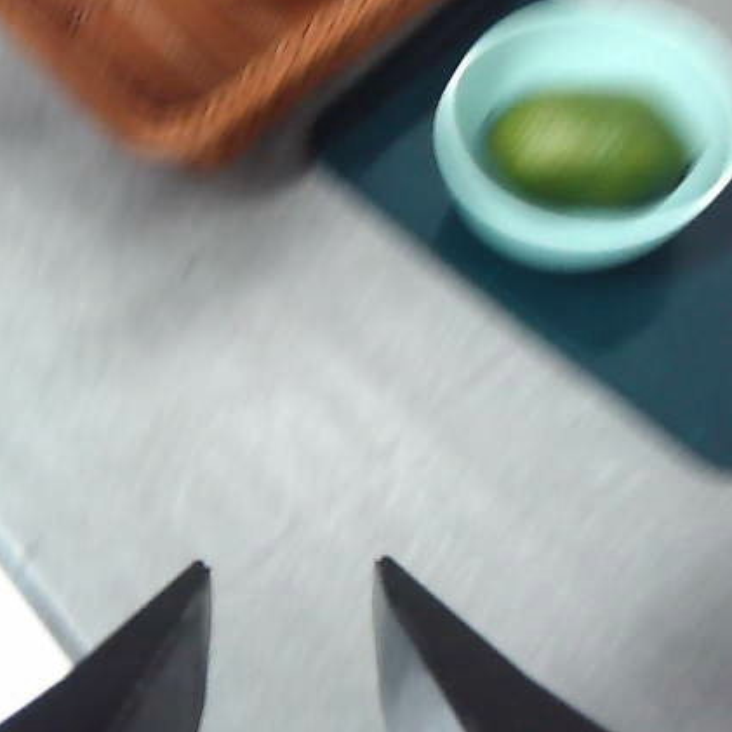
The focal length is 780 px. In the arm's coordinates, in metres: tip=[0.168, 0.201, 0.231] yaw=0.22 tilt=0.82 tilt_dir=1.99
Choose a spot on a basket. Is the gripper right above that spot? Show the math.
Basket: at (209, 56)
Where the gripper would land: (392, 690)
Error right in the image: about -0.084 m
Error up in the image: about 0.328 m
Image right, in the arm's axes = (cos(yaw), sin(yaw)) = (cos(0.22), sin(0.22)) = (0.976, 0.218)
Image up, in the arm's axes = (-sin(yaw), cos(yaw)) = (-0.218, 0.976)
Move = error right * image right + error up * image up = -0.084 * (0.976, 0.218) + 0.328 * (-0.218, 0.976) = (-0.153, 0.302) m
Target = tip + move = (0.168, 0.201) + (-0.153, 0.302) = (0.015, 0.503) m
Length of the move = sqrt((-0.153)^2 + 0.302^2) = 0.339 m
Lined up (within 0.02 m)? 0.339 >= 0.02, so no
